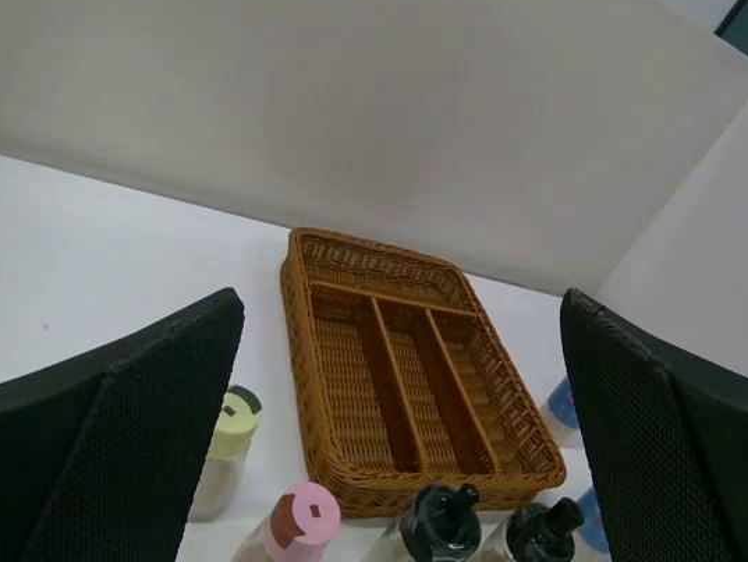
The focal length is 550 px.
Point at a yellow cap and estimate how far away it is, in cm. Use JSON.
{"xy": [241, 409], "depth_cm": 42.2}
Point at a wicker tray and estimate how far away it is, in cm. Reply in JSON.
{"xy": [380, 421], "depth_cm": 61.5}
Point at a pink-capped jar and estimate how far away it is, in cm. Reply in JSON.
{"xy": [297, 533], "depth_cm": 36.5}
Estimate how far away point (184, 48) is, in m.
0.699
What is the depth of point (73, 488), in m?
0.078
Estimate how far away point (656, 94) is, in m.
0.940
